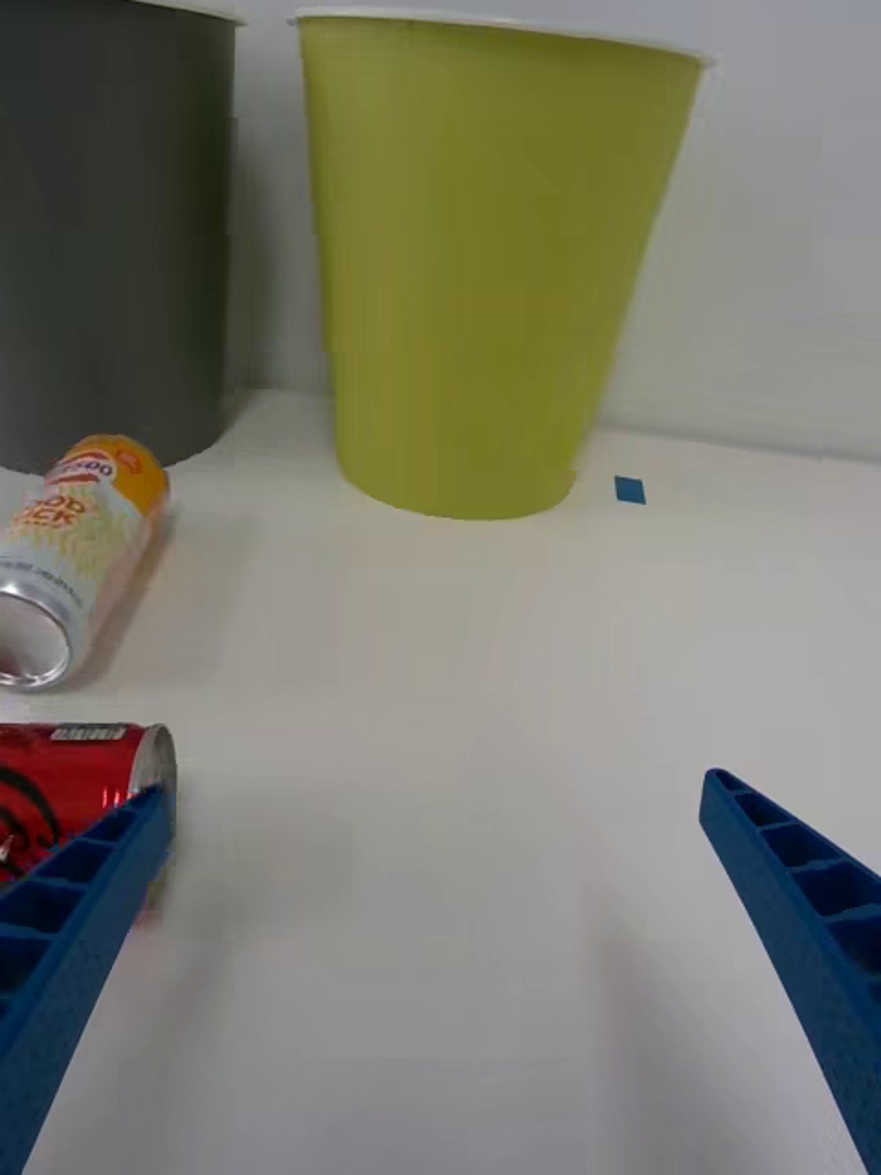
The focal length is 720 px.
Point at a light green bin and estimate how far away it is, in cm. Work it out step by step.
Location: (485, 239)
Edge pixels: (428, 513), (502, 25)
Size in the image = √((502 - 428)² + (513 - 25)²) = 494 px
Physical size ≈ 22.7 cm
Distance from the camera = focal length · physical size / size in the image = 720 · 22.7 / 494 = 33.1 cm
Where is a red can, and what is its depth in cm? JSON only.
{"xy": [46, 790], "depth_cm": 18.1}
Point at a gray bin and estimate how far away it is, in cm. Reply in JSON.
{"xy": [114, 153], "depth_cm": 33.0}
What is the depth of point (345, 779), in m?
0.258
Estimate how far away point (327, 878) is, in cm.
22.5
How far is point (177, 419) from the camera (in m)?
0.435
